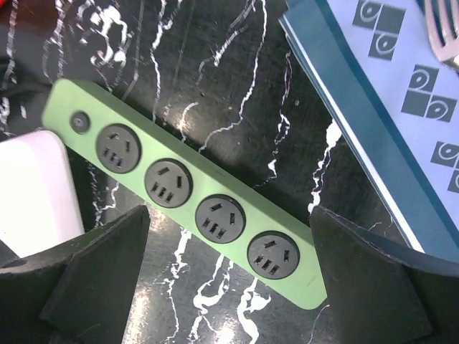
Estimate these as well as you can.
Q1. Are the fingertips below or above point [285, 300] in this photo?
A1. In the photo, the fingertips are above point [285, 300].

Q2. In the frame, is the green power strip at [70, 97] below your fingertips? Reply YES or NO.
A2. NO.

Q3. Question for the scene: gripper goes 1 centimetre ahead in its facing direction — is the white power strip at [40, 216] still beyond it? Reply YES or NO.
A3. YES

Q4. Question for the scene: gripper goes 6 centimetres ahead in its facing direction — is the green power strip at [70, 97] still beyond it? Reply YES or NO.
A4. YES

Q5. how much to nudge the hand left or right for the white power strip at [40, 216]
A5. About 0.146 metres to the left.

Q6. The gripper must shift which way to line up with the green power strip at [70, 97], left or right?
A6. For the green power strip at [70, 97], it's left.

